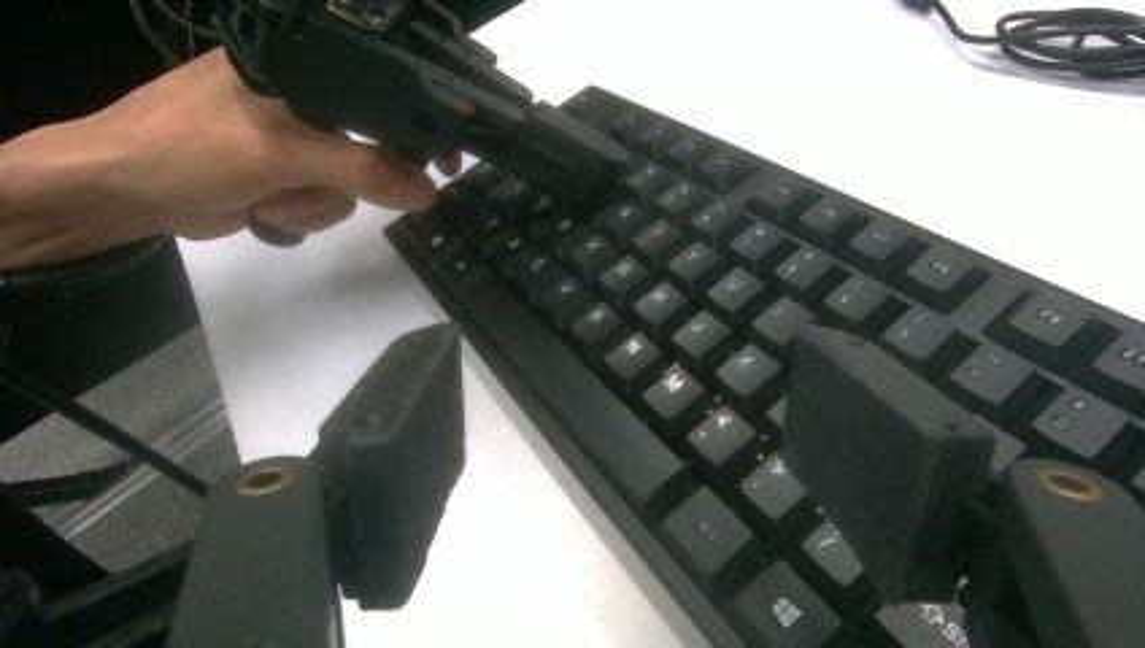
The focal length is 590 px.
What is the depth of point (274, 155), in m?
0.21
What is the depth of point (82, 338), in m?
1.17
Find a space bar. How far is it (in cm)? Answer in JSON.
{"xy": [625, 452], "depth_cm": 16.0}
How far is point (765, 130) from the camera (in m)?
0.26
